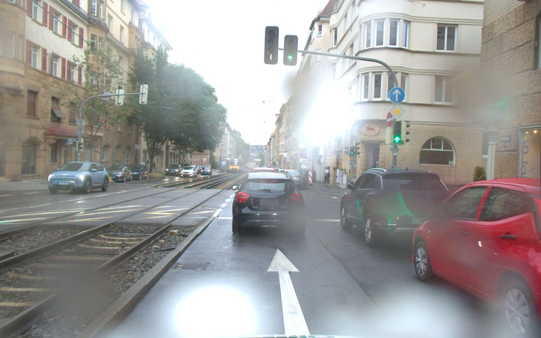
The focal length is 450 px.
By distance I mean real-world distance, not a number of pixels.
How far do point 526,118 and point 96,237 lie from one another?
36.4ft

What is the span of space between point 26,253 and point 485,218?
24.6ft

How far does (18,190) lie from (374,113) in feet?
70.4

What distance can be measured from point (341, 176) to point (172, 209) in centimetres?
2186

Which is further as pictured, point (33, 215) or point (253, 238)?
point (33, 215)

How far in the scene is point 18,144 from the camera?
30161 mm

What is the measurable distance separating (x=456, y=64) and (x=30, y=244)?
2740 cm

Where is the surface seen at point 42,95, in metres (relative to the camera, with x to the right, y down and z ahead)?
(-17.05, -4.93, 33.40)

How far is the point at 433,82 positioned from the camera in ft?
96.5

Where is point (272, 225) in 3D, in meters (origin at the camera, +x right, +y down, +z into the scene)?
(-0.06, 1.28, 10.34)

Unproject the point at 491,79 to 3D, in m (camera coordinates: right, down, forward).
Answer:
(6.56, -2.50, 13.77)

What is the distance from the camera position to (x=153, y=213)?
46.0 ft

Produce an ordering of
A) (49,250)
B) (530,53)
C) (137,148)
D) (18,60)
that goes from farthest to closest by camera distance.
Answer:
(137,148) → (18,60) → (530,53) → (49,250)

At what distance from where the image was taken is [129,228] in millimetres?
11385

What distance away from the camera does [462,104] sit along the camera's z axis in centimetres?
2951

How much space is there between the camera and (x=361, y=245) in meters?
9.06

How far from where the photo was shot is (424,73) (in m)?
29.3

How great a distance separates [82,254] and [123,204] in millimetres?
8564

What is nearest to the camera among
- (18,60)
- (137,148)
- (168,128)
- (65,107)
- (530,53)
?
(530,53)

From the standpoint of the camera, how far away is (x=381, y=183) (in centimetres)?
899

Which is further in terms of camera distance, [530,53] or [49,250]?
[530,53]

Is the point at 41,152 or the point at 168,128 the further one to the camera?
the point at 168,128

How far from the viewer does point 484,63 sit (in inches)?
561
